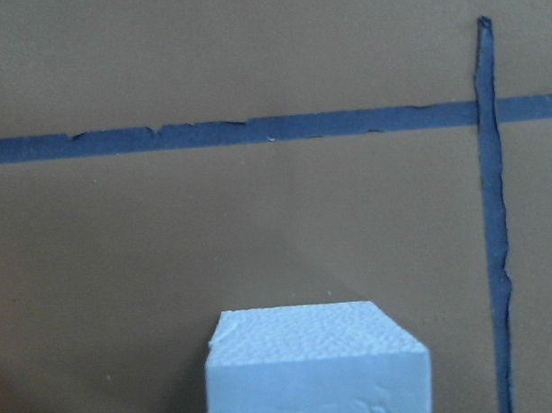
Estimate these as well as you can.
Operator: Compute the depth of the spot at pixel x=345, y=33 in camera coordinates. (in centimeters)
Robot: The spot at pixel x=345, y=33 appears at a camera distance of 16.7 centimeters.
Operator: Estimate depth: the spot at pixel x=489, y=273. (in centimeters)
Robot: The estimated depth of the spot at pixel x=489, y=273 from the camera is 17.0 centimeters.
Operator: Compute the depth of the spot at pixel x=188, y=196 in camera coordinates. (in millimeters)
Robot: In this image, the depth of the spot at pixel x=188, y=196 is roughly 165 millimeters.
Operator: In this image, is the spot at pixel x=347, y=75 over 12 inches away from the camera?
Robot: no
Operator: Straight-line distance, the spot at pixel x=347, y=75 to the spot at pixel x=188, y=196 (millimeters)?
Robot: The spot at pixel x=347, y=75 and the spot at pixel x=188, y=196 are 79 millimeters apart.
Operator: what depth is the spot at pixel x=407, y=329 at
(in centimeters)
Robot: The spot at pixel x=407, y=329 is at a depth of 16.9 centimeters.
